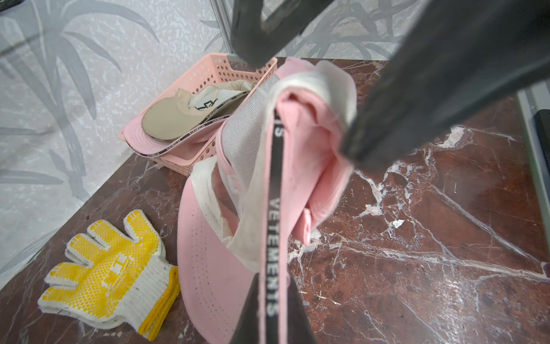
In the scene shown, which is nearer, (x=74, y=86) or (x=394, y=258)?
(x=394, y=258)

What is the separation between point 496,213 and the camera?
254mm

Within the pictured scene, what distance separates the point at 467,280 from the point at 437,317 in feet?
0.179

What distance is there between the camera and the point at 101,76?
16.37 inches

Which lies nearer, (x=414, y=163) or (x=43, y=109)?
(x=414, y=163)

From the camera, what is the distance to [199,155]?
30.3cm

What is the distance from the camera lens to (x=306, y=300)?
240mm

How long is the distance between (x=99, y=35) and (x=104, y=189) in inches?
11.72

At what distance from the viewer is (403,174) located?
30.9cm

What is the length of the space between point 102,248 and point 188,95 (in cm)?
33.1

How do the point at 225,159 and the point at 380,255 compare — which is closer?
the point at 225,159

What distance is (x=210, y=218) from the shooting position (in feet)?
0.563

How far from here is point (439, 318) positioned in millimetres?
209

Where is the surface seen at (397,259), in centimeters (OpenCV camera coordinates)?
(15.3, 10.2, 24.6)

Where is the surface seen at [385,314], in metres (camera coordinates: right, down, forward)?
(0.123, 0.148, 0.219)

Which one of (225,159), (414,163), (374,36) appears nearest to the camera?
(225,159)

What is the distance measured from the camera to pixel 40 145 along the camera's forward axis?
35.8cm

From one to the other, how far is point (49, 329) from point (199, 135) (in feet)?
1.092

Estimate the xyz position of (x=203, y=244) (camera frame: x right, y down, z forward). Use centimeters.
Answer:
(-6.3, 6.0, 17.2)

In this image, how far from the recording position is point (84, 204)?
40.1 centimetres

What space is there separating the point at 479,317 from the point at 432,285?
4.2cm

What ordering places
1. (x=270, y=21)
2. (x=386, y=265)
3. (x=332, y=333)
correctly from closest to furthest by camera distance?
1. (x=270, y=21)
2. (x=332, y=333)
3. (x=386, y=265)

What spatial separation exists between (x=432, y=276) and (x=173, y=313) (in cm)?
32.5
